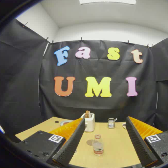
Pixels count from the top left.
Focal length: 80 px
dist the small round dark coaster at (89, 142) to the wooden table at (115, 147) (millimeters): 200
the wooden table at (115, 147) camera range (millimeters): 383
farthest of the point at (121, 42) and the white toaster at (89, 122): point at (121, 42)
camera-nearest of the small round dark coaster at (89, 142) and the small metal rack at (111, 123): small round dark coaster
